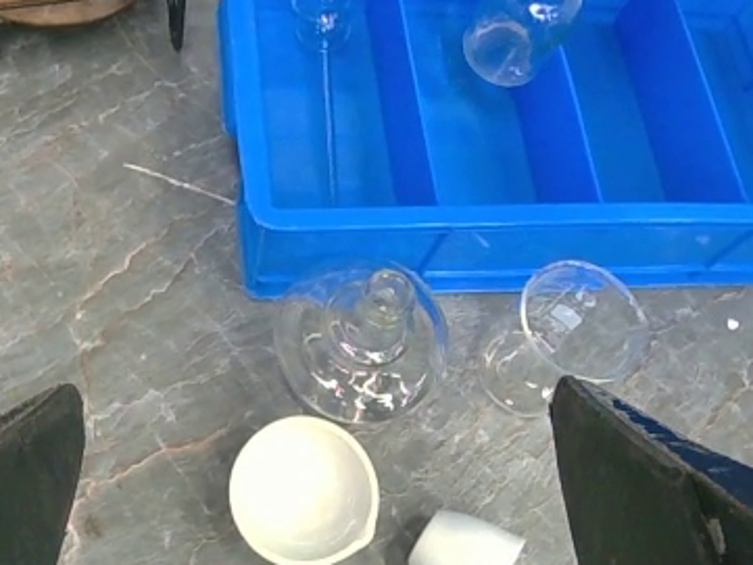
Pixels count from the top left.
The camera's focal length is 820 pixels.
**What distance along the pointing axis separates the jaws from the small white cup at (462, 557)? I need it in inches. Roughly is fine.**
2in

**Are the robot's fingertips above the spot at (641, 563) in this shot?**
yes

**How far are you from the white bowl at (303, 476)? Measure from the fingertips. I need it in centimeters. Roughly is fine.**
22cm

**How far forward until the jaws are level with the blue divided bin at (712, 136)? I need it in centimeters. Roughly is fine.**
26cm

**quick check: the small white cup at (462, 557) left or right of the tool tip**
right

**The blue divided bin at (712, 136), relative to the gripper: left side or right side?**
right

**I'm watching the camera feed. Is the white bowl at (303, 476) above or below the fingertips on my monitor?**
below

